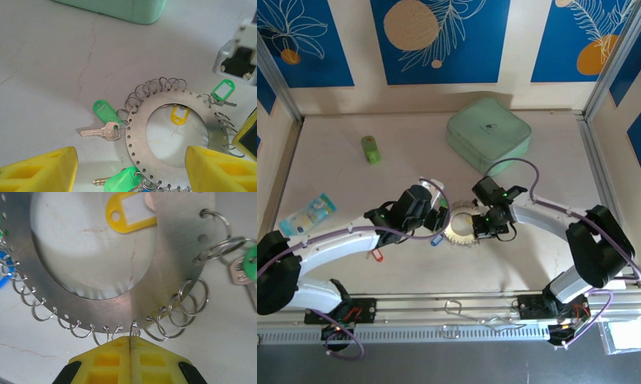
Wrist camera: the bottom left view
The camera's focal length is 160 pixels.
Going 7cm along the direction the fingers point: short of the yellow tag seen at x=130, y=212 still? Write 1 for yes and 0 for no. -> 0
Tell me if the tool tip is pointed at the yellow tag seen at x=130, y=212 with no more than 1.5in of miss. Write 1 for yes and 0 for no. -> 0
